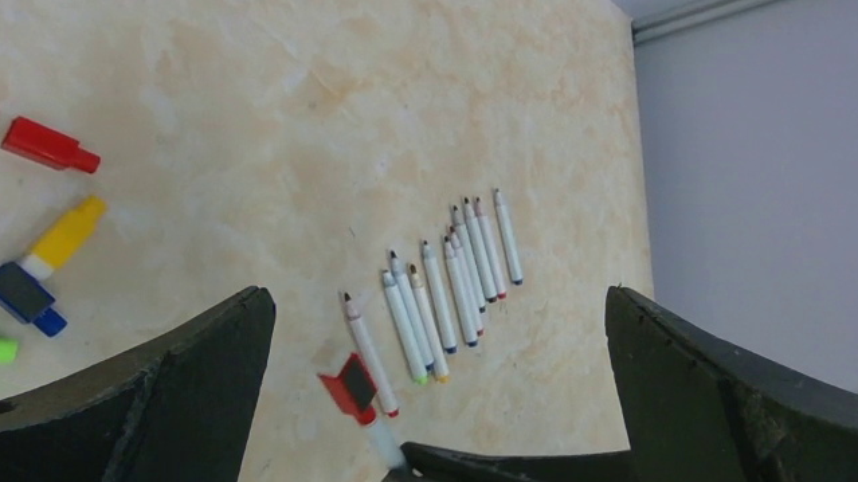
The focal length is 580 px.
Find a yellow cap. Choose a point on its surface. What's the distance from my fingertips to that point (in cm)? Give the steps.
Where the fingertips would meet: at (436, 301), depth ≈ 14.9 cm
Yellow cap: at (73, 228), depth ≈ 24.0 cm
Forward = object depth − fingertip depth = 24.0 − 14.9 = 9.1 cm
Right of the fingertips ≈ -15.1 cm
Down from the fingertips ≈ -1.8 cm
Straight-line distance = √(forward² + right² + down²) = √(9.1² + (-15.1)² + (-1.8)²) = 17.7 cm
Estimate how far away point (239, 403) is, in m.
0.125
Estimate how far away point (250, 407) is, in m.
0.133
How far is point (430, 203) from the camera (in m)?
0.433
